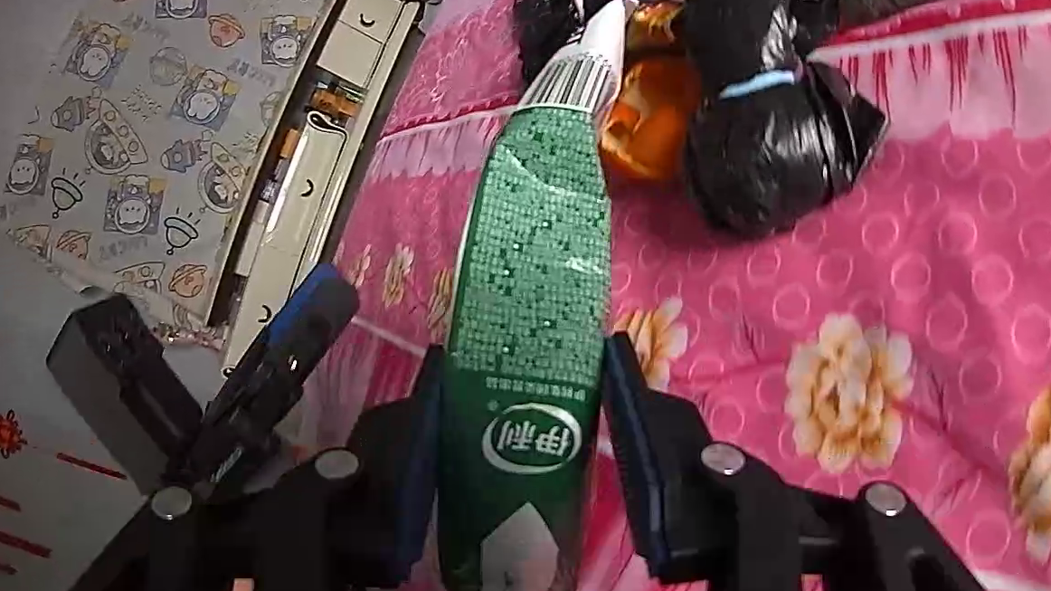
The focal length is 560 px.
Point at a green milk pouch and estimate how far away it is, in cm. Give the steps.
Pixel: (532, 292)
Endpoints: (453, 324), (603, 339)
Size in the image = √((603 − 453)² + (339 − 324)²) = 151 px
Real size ≈ 3.1 cm
Depth = focal length × real size / size in the image = 560 × 3.1 / 151 = 11.5 cm
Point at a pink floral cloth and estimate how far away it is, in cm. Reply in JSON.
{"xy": [964, 255], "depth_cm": 13.8}
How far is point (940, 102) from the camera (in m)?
0.161
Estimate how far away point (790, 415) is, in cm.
17.0
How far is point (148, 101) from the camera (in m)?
1.992
